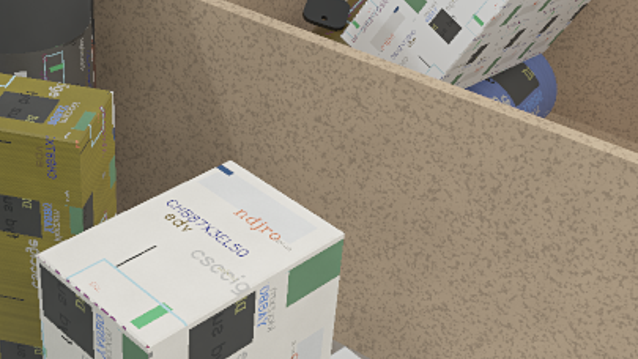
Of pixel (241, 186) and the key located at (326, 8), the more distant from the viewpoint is the key located at (326, 8).
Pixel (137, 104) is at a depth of 61.7 cm.
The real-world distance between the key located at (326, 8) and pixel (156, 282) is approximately 33.7 cm.
